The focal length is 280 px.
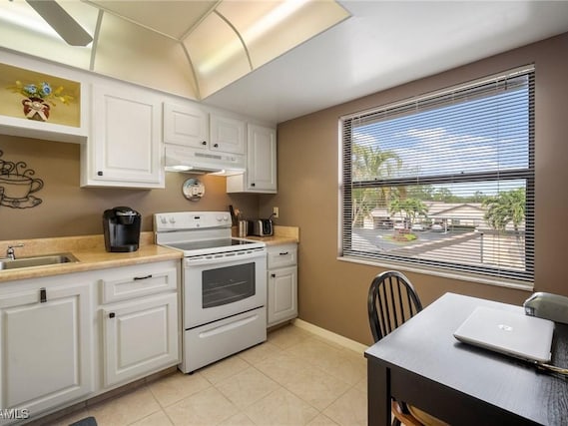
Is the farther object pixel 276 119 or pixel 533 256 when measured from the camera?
pixel 276 119

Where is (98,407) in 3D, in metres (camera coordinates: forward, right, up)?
(1.78, -1.20, -1.26)

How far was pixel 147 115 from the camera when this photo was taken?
2.23m

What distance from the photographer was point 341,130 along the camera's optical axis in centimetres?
268

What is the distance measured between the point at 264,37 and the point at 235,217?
1877 millimetres

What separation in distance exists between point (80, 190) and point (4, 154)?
1.59 feet

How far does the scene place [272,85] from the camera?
2.18 m

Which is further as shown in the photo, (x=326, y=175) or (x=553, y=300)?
(x=326, y=175)

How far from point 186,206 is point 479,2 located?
259 centimetres

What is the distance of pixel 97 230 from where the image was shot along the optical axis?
2.27 metres

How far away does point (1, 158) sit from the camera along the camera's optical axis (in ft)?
6.10

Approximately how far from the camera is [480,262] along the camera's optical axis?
1913 mm

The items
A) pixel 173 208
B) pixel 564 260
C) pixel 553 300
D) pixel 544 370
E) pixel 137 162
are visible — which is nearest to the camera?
pixel 544 370

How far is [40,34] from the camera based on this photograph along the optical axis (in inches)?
68.6

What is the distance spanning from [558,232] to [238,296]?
7.19 ft

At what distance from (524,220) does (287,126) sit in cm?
222

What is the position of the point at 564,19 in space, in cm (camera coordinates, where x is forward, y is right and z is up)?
(148, 146, 101)

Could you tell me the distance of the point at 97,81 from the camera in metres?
1.99

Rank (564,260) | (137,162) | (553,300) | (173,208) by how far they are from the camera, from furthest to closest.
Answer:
(173,208), (137,162), (564,260), (553,300)

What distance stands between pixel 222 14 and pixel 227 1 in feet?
0.38

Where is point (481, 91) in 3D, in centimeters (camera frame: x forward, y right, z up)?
(190, 132, 82)

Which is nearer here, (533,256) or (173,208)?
(533,256)

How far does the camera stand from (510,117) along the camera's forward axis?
1788 mm
